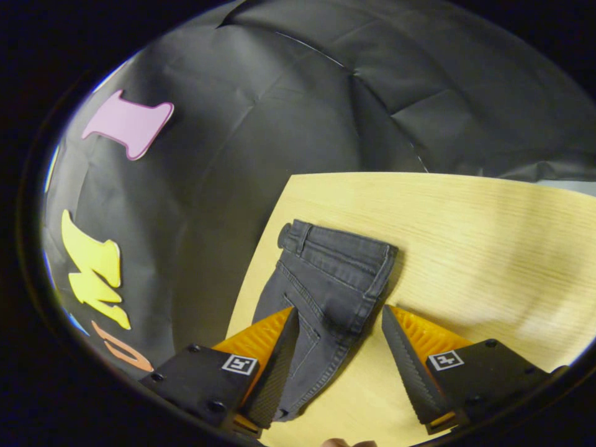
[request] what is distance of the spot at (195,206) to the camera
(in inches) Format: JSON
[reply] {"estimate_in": 18.3}
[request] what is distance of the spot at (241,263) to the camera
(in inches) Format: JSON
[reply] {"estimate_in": 22.1}
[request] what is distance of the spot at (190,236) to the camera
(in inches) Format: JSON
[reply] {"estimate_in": 18.6}
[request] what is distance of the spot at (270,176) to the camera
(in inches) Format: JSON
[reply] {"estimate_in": 21.6}
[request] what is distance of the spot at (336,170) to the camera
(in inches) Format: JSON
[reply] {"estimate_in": 24.9}
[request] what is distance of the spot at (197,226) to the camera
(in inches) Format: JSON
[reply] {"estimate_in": 18.8}
